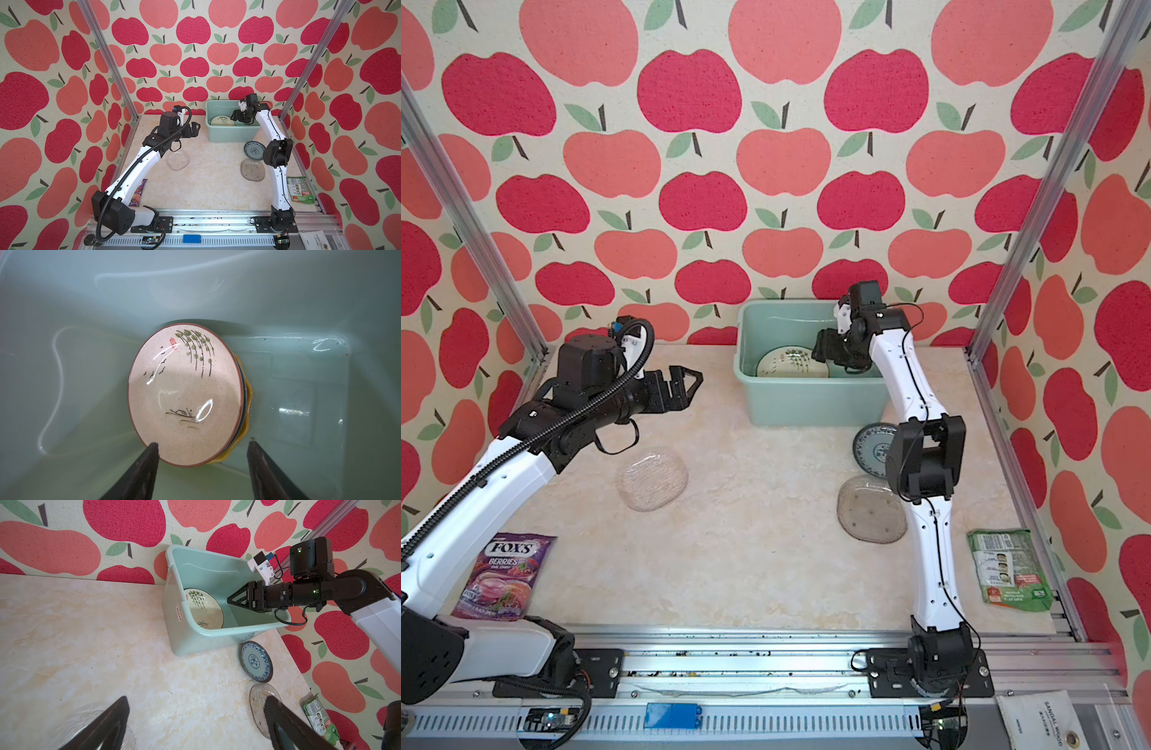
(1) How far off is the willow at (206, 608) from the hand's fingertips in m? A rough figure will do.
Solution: 0.43 m.
